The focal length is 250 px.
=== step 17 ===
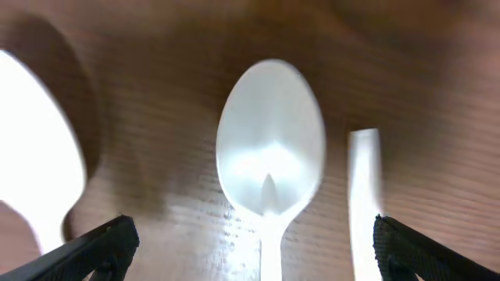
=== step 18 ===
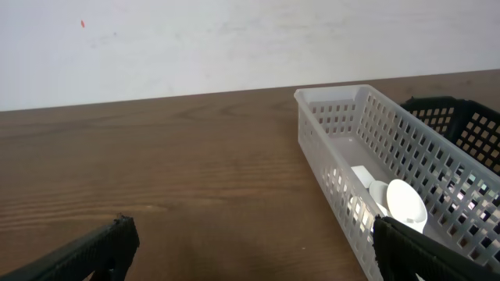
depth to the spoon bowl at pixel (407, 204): 28.2 centimetres
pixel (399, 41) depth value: 61.1 centimetres
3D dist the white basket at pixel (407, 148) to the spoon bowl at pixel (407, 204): 7.8 centimetres
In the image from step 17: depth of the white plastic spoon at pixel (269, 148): 9.1 centimetres
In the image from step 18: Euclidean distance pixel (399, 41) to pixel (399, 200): 48.5 centimetres
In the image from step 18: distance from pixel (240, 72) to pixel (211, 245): 40.9 centimetres
